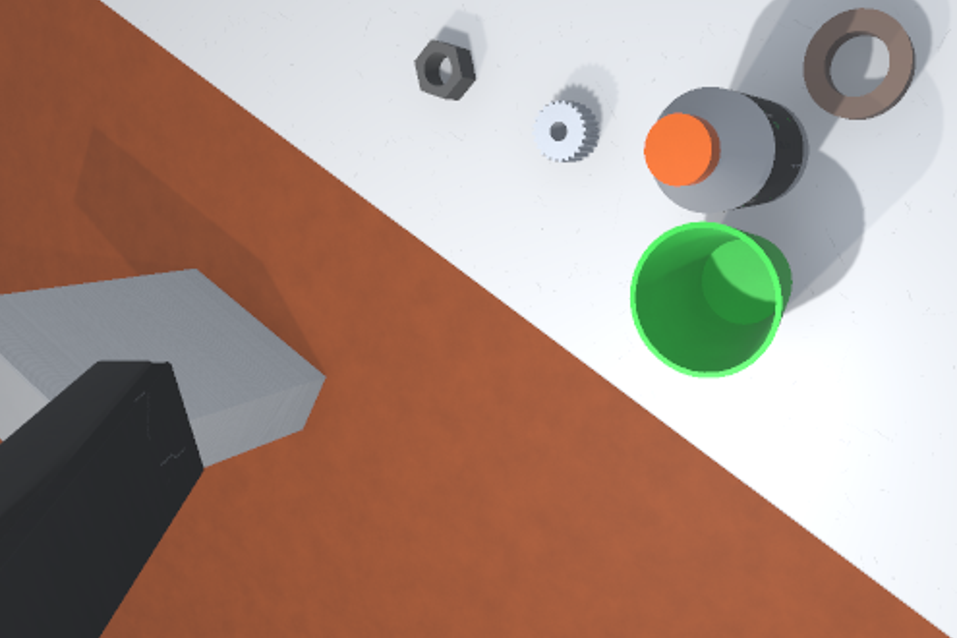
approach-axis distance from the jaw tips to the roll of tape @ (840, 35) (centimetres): 36
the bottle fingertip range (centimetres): 28
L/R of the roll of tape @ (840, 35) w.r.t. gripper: right
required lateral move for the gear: left
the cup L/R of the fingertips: right
